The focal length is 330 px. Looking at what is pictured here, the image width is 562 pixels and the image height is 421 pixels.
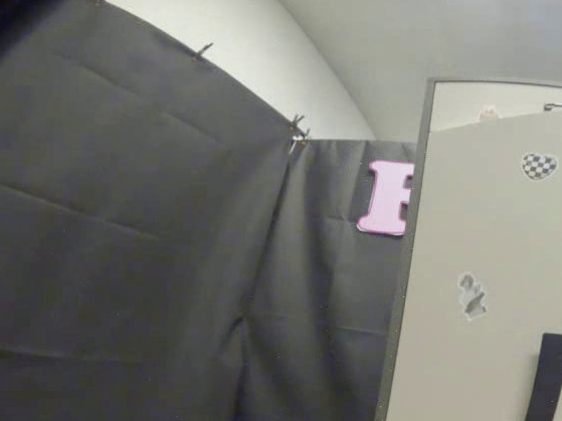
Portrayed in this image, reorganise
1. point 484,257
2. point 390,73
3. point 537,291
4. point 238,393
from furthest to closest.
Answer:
point 390,73 → point 238,393 → point 484,257 → point 537,291

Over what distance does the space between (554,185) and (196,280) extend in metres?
1.066

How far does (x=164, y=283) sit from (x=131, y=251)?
0.169m

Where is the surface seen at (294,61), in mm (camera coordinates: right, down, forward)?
(0, -1158, 2003)

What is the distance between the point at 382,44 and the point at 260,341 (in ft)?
7.628

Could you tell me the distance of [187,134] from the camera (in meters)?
1.138

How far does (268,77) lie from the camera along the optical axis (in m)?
1.756

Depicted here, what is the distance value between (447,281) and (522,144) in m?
0.280

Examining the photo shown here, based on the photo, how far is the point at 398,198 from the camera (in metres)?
1.228

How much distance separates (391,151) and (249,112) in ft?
2.182

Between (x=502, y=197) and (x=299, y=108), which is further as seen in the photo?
(x=299, y=108)

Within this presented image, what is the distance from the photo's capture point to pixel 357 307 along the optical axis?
107.4cm

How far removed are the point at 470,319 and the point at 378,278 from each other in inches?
29.48

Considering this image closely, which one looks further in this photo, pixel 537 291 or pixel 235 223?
pixel 235 223

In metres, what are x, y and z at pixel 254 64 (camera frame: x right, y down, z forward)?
(-0.214, -0.938, 1.665)

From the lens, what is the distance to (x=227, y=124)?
1.292 metres

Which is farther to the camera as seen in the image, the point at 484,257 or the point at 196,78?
the point at 196,78

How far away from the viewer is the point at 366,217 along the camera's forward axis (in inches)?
48.96

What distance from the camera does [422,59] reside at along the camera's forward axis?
82.20 inches

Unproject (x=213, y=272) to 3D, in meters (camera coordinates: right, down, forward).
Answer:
(-0.253, 0.242, 1.142)

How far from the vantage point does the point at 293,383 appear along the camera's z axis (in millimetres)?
1022

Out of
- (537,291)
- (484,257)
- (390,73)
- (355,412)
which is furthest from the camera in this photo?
(390,73)

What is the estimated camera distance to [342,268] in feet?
3.839
